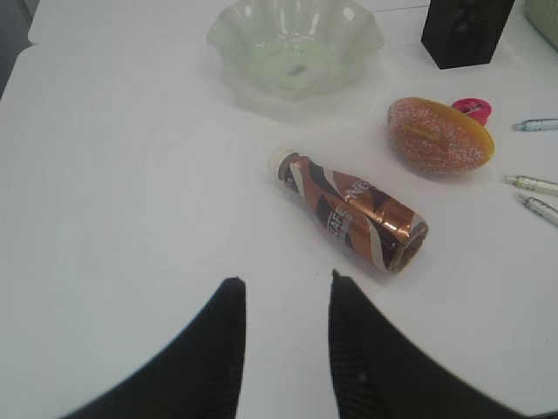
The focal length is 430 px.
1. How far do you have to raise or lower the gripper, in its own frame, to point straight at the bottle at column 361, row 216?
down 7.3 cm
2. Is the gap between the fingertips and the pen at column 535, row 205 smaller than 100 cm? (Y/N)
Y
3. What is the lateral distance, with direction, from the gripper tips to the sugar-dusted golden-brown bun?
right 14.7 cm
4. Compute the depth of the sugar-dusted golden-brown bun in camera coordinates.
approx. 42.3 cm
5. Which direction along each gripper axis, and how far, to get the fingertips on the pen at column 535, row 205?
right 24.6 cm, down 8.9 cm and forward 29.1 cm
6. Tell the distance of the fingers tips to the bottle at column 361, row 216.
approx. 24.9 cm
